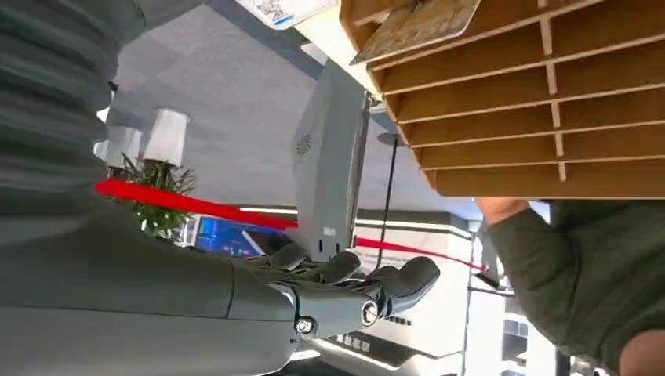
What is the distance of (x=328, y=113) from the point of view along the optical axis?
1427mm

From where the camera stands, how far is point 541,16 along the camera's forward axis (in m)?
0.158

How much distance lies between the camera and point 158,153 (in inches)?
105.84

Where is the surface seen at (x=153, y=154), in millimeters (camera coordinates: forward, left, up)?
(2675, 1425, 283)

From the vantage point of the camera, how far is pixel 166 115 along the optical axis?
2.743 metres

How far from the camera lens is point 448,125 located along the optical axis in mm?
251

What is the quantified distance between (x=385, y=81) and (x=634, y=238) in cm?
64.8

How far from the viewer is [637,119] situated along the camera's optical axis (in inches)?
7.16

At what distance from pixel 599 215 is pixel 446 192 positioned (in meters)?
0.577

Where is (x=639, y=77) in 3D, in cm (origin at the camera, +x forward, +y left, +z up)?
(16.7, -15.2, 5.6)

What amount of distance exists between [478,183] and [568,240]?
0.559 m

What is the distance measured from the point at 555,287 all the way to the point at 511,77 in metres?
0.605

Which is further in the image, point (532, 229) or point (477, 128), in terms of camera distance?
point (532, 229)

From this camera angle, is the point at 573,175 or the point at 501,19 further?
the point at 573,175

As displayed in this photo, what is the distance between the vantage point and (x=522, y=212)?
27.92 inches

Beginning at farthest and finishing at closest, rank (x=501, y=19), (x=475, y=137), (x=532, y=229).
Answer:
(x=532, y=229) → (x=475, y=137) → (x=501, y=19)

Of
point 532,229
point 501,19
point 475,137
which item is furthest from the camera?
point 532,229

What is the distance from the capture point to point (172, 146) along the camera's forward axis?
274.3 cm

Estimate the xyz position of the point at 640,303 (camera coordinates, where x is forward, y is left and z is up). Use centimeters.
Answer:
(57.4, -52.4, -19.3)

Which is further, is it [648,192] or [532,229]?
[532,229]

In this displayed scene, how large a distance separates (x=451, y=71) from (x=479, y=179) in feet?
0.346

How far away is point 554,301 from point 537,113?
589 mm

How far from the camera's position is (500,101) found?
8.11 inches
